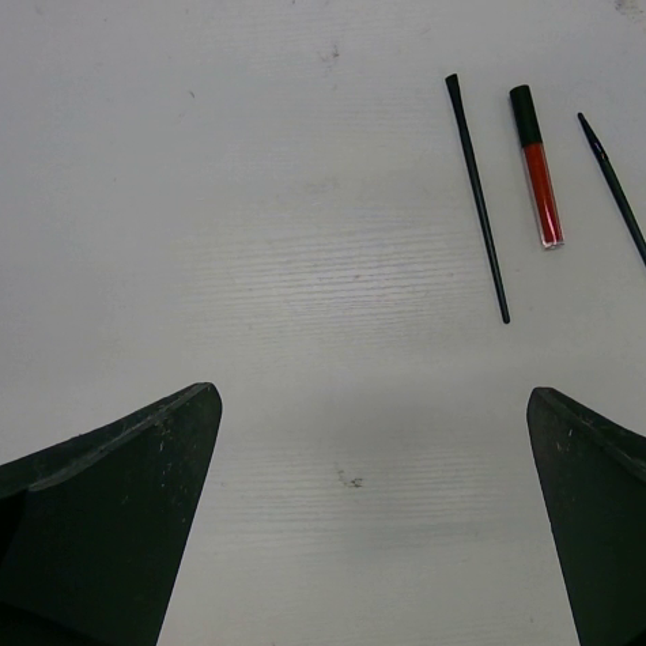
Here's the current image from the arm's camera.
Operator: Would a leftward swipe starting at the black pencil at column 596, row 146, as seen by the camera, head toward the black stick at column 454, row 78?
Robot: yes
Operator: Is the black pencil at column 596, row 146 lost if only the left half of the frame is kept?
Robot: yes
